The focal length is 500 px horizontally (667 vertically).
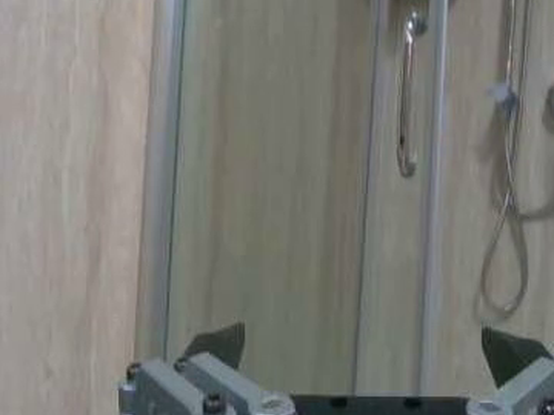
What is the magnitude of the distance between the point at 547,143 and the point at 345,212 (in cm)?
83.9

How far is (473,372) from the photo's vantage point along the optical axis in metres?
1.338

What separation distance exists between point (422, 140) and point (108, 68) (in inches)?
19.14

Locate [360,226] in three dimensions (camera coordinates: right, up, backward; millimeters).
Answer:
(112, -18, -654)

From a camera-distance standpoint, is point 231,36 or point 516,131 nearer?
point 231,36

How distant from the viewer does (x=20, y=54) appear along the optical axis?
2.312 ft

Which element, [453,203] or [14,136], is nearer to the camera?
[14,136]

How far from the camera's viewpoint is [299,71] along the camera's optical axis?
0.716 meters

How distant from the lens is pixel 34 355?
2.496 ft

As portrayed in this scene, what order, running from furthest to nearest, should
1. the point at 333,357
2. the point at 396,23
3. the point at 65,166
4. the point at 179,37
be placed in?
the point at 179,37, the point at 65,166, the point at 333,357, the point at 396,23

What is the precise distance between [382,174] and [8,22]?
508 millimetres

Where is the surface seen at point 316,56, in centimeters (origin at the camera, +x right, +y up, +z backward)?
(5.7, 16.0, -69.6)

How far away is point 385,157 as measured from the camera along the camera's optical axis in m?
0.629

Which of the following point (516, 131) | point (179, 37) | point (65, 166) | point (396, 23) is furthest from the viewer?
point (516, 131)

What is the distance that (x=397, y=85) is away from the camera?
0.617m

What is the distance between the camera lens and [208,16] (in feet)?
2.744

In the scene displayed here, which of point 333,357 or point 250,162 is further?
point 250,162

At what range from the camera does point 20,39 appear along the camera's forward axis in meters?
0.703

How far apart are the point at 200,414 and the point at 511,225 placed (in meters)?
1.304

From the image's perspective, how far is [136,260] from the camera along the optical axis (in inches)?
34.38

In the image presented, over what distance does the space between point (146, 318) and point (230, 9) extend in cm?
41.2

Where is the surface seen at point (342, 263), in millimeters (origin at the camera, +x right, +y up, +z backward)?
(90, -56, -673)

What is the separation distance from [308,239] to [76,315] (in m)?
0.366
